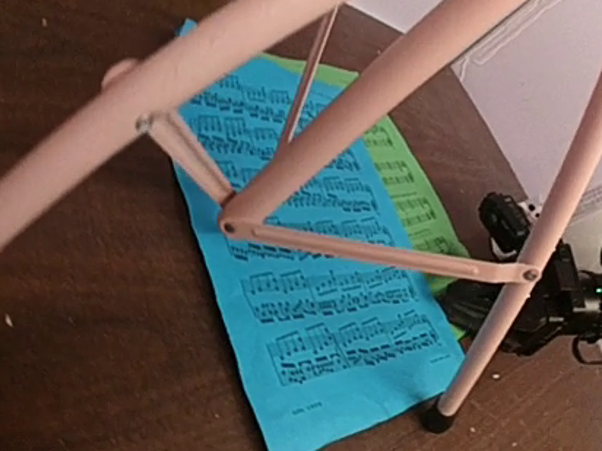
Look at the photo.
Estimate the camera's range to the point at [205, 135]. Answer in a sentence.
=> Looking through the camera, the point at [205, 135] is about 31.9 centimeters away.
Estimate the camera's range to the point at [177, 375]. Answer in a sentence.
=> Looking through the camera, the point at [177, 375] is about 22.1 centimeters away.
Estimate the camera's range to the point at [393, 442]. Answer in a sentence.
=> Looking through the camera, the point at [393, 442] is about 28.3 centimeters away.
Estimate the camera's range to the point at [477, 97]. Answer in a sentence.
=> Looking through the camera, the point at [477, 97] is about 87.3 centimeters away.
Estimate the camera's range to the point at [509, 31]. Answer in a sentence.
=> Looking through the camera, the point at [509, 31] is about 81.2 centimeters away.
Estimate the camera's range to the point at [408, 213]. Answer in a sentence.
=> Looking through the camera, the point at [408, 213] is about 44.1 centimeters away.
